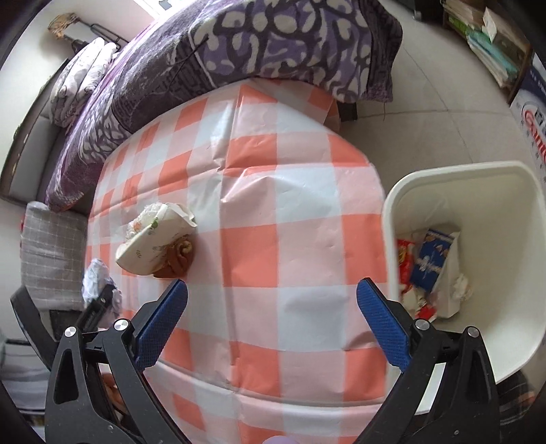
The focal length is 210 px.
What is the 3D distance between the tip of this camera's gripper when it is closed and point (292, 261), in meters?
0.046

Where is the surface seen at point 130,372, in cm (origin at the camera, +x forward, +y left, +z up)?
(4.1, 4.4, -4.6)

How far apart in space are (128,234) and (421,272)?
47.2 cm

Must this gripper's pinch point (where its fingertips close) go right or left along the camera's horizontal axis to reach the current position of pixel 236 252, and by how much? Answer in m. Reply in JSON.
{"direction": "left", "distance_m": 0.035}

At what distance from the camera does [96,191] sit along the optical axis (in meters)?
0.404

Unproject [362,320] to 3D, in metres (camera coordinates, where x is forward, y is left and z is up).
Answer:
(0.140, -0.069, -0.075)

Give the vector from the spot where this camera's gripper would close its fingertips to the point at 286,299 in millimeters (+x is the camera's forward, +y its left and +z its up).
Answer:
(38, -10, -26)

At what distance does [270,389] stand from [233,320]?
0.079 m

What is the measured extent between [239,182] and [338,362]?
19.1cm

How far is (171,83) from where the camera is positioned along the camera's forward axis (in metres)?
0.289

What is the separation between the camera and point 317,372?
0.142 m

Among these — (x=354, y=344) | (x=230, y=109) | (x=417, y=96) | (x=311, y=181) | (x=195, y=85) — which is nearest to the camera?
(x=354, y=344)

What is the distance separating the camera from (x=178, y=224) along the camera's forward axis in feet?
0.607

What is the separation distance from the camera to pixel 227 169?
0.217 m

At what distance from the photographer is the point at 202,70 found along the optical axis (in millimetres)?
273

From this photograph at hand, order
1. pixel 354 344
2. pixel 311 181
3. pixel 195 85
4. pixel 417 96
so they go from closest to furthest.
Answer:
pixel 354 344
pixel 311 181
pixel 195 85
pixel 417 96

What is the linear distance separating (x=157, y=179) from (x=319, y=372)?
0.986 ft

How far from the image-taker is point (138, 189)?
278 millimetres

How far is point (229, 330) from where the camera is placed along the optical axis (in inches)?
7.21

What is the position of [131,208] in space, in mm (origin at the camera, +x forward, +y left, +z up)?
(279, 224, 24)

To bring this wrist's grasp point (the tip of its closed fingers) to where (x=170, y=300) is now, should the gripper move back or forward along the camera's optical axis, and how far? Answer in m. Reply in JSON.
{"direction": "back", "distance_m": 0.038}

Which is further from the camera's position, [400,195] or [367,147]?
[367,147]

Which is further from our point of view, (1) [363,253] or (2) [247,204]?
(2) [247,204]

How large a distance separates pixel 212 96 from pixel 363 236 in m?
0.294

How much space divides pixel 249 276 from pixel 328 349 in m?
0.094

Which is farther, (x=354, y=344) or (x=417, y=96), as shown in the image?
(x=417, y=96)

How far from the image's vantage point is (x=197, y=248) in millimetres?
213
